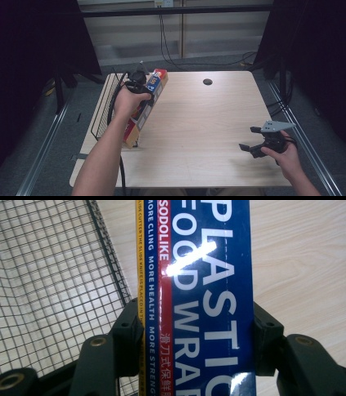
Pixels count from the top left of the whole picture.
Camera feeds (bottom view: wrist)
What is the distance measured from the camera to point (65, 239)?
24.6cm

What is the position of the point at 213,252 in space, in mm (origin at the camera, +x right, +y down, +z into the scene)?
(15, -17, 66)

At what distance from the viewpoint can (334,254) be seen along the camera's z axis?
282 mm

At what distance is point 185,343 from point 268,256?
0.867 feet

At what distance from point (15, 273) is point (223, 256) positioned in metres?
0.293

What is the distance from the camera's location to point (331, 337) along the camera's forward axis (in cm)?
27.9

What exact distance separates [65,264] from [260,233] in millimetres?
293

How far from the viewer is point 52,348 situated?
0.244 metres

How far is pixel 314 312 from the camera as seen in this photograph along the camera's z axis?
277 millimetres

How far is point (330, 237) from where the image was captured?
282 millimetres

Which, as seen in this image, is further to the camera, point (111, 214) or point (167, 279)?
point (111, 214)

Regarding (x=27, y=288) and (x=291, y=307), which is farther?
(x=291, y=307)

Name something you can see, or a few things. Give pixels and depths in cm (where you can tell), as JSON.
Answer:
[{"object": "food wrap box", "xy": [204, 297], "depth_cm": 6.5}, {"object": "wire basket", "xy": [53, 282]}]

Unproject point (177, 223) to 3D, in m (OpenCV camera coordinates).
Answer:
(0.002, -0.028, 0.066)

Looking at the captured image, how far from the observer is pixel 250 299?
0.068 metres

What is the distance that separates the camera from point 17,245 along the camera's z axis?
0.791ft

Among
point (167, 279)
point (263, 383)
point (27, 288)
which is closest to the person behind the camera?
point (167, 279)

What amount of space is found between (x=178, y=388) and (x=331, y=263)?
34.4 cm
